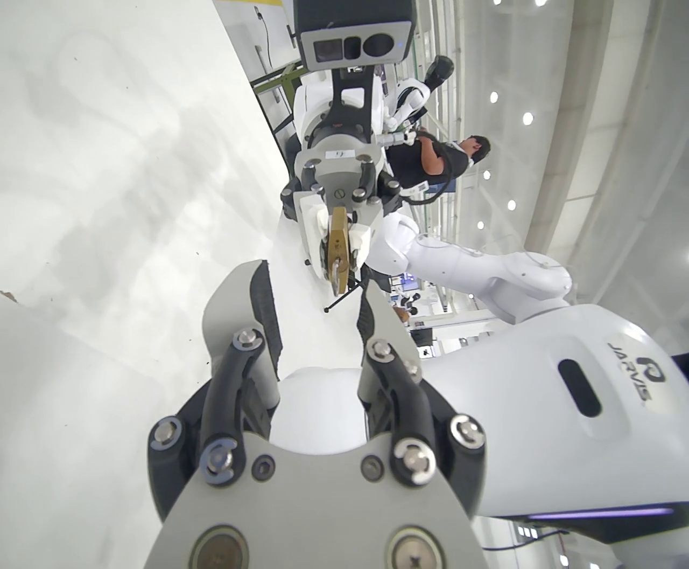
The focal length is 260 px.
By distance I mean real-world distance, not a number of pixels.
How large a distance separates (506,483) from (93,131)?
0.545 meters

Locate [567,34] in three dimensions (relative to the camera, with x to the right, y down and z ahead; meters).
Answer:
(3.390, -3.541, 3.078)

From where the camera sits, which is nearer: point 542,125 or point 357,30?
point 357,30

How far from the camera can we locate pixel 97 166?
0.197 metres

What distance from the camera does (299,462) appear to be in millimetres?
58

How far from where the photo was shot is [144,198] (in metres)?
0.239

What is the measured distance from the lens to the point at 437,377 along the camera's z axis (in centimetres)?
38.8

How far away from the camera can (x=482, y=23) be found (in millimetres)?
3775

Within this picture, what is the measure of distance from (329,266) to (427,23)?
248.11 inches

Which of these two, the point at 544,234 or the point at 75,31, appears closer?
the point at 75,31

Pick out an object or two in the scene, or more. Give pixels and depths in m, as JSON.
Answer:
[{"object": "key", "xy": [336, 276], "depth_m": 0.152}]

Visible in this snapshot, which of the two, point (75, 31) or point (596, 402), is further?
point (596, 402)

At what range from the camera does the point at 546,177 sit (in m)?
4.611

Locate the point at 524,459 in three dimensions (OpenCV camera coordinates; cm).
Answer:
(22.8, 19.9, 27.8)

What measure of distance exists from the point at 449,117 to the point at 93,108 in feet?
20.727

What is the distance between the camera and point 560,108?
12.570 feet

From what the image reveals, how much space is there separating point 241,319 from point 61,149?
0.697 feet

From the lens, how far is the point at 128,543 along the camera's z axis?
163mm
